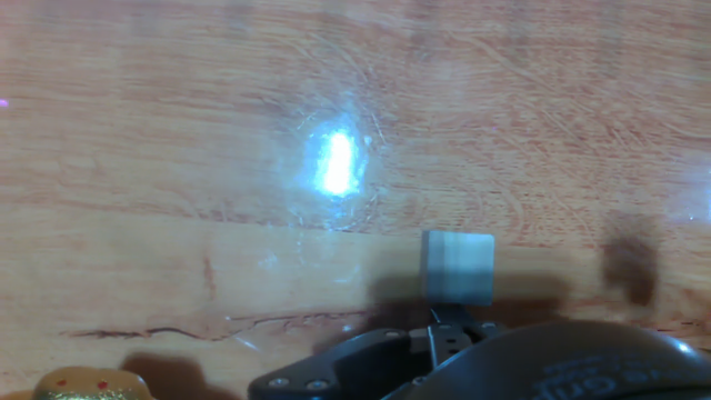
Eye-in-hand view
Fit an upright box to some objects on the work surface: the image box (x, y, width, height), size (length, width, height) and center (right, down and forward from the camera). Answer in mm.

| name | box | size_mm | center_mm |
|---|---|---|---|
| gray block | [420, 231, 74, 75] | [32, 31, 22] | [46, 30, 229] |

